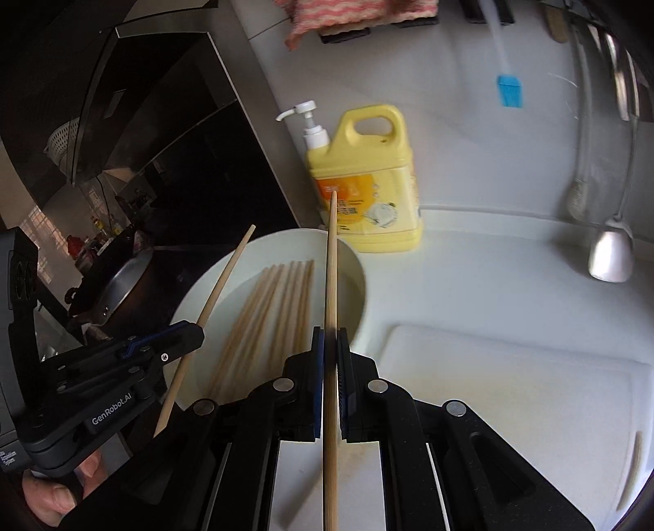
### the depth at pixel (496, 368)?
0.203 meters.

### In terms of distance from the camera, does pixel (177, 315) exceed pixel (125, 277)?
No.

### camera to pixel (450, 152) distance pls
0.298 meters.

### Tell me how far it is between pixel (125, 277) and pixel (496, 242).
0.690 meters.

### What's the camera's distance to pixel (432, 425)?
0.065 meters.

### Pixel (496, 242) closer than 0.6 meters to the lens?
Yes.

